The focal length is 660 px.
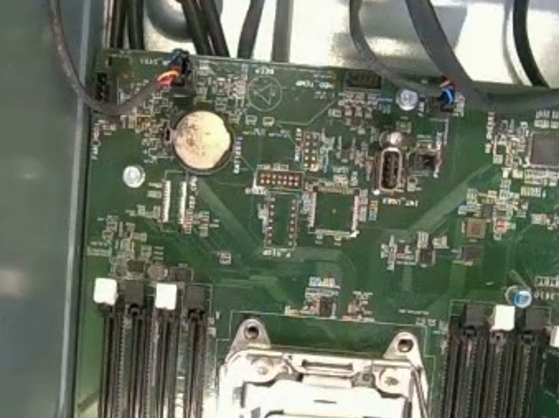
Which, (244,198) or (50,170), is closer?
(50,170)

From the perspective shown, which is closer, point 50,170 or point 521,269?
point 50,170

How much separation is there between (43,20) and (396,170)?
121 millimetres

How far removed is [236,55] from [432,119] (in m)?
0.077

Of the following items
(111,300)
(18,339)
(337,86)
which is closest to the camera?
(18,339)

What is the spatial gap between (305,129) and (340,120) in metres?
0.013

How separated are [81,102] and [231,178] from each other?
5.8cm

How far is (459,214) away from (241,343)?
9.3cm

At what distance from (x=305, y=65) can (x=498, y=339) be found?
121mm

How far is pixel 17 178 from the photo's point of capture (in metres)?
0.184

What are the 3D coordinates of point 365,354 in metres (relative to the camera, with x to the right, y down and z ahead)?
(0.032, 0.054, 0.237)

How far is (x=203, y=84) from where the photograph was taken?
0.241m

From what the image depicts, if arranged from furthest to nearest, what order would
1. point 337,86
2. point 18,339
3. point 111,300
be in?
point 337,86
point 111,300
point 18,339

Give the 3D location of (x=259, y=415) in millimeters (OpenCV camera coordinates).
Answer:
(-7, 76, 232)

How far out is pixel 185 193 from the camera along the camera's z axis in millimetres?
240

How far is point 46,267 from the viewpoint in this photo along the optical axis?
0.210m

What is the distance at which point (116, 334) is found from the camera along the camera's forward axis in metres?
0.233

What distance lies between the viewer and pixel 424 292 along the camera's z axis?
0.783 ft

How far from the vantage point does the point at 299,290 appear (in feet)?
0.783

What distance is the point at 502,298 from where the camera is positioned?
0.783ft

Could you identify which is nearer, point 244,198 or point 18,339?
point 18,339

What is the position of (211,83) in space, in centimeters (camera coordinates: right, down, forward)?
(-2.4, -4.5, 24.1)

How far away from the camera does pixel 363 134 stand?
241 millimetres
